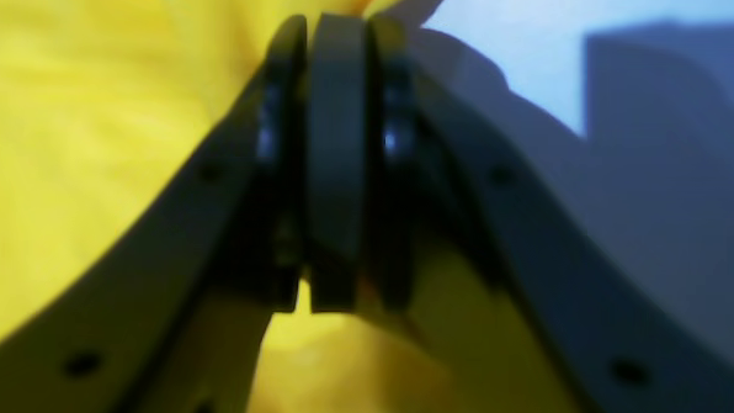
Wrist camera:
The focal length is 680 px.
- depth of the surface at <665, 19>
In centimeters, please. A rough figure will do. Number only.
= 13
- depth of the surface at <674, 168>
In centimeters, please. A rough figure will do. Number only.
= 14
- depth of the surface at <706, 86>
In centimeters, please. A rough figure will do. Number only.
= 14
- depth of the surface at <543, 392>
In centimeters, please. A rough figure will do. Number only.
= 6
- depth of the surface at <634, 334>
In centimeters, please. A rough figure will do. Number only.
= 6
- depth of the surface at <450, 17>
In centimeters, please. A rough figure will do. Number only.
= 15
